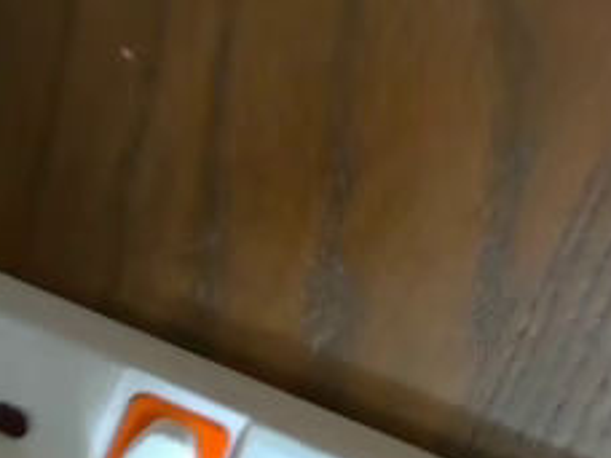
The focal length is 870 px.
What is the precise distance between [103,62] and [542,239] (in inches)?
2.93

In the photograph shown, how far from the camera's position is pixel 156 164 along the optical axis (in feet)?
0.467

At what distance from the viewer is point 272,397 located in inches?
5.58

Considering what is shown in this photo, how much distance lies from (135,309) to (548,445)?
7.0cm

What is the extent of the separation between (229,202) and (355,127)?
23 millimetres

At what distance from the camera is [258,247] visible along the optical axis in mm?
144

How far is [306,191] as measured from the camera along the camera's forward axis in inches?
5.62

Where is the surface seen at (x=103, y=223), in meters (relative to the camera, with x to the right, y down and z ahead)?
(-0.034, -0.001, 0.144)

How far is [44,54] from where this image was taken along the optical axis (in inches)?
5.52

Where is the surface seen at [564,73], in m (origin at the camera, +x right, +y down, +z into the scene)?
(0.037, -0.023, 0.140)

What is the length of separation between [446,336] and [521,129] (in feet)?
0.111

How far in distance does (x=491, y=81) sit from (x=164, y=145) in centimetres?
5.1

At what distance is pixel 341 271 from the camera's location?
145mm

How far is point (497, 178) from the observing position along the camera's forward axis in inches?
5.63

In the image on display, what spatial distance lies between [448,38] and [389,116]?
14 mm

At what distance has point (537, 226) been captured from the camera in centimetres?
14.4

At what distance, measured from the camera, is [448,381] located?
147mm

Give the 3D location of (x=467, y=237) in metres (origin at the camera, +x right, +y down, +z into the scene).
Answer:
(0.024, 0.002, 0.144)
